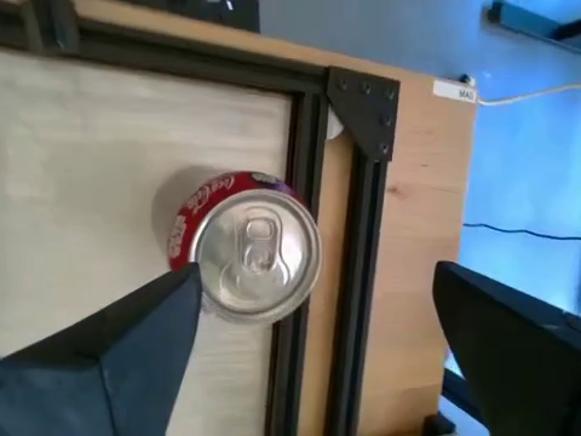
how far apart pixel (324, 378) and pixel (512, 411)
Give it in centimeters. Approx. 25.2 cm.
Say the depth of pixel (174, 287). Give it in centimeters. Approx. 8.6 cm.
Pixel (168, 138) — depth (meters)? Approx. 0.249 m.
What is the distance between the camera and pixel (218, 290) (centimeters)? Approx. 15.2 cm.
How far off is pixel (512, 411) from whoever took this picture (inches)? Approx. 3.0 in.
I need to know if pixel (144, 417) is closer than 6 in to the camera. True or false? True.
